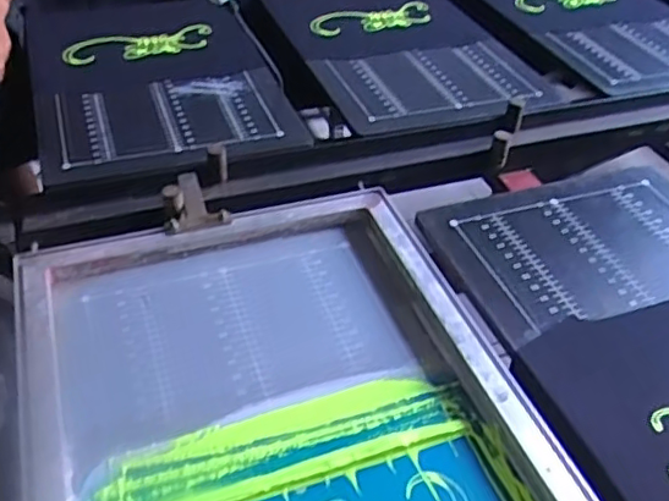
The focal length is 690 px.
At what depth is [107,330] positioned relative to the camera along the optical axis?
2.441ft

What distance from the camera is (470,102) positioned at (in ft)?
3.77

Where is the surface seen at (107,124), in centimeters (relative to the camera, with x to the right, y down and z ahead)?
(-34.6, -19.3, 104.8)

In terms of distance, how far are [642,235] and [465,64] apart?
494 mm

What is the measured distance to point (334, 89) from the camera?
1.17 m

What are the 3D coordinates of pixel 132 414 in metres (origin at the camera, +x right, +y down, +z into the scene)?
(-0.196, 0.159, 0.673)

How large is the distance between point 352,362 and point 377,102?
542mm

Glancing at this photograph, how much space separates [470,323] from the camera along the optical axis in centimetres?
76.0

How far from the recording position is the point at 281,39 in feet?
4.28

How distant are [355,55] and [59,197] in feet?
1.96

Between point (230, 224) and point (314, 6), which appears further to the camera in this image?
point (314, 6)

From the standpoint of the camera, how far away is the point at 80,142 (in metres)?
1.01

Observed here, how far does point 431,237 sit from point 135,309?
377 mm

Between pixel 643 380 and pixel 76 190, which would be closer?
pixel 643 380

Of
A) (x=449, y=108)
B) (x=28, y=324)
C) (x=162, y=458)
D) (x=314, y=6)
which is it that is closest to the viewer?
(x=162, y=458)

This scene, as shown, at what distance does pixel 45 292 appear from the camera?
0.76 metres

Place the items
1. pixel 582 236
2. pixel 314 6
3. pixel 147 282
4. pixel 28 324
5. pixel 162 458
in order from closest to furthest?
pixel 162 458 → pixel 28 324 → pixel 147 282 → pixel 582 236 → pixel 314 6

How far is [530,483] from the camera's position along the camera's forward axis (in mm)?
637

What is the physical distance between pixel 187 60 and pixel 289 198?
0.41m

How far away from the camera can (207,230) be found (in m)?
0.84

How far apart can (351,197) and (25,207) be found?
1.391 feet

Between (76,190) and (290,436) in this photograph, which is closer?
(290,436)

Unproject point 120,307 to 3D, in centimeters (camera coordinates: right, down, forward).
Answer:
(-23.8, 6.3, 77.0)
